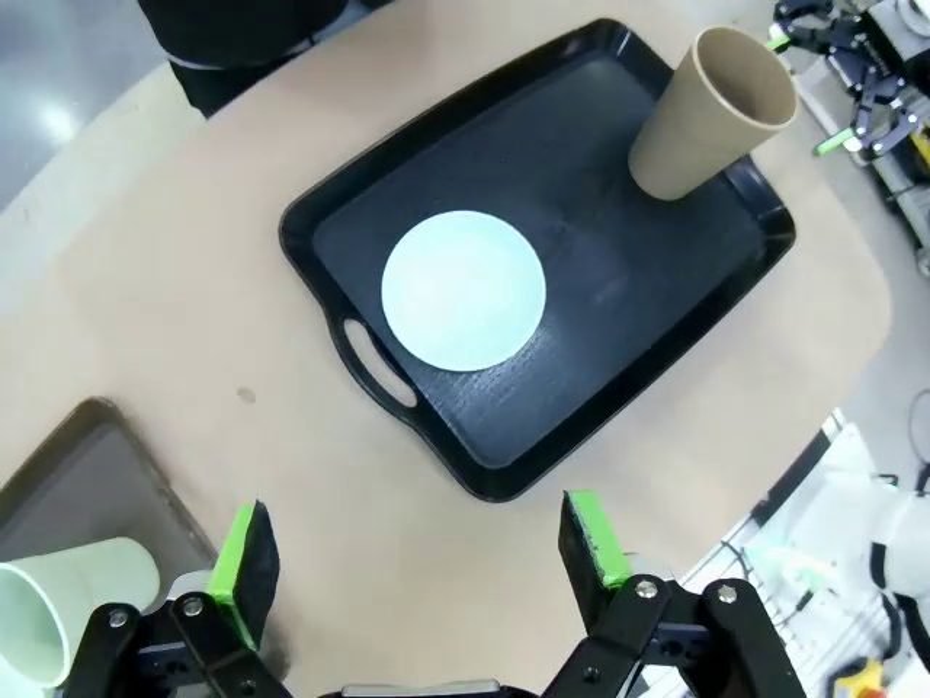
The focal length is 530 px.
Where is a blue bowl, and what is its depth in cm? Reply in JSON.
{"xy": [462, 288], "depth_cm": 36.4}
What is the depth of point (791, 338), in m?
0.43
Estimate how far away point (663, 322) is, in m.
0.42
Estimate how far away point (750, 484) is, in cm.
42.0
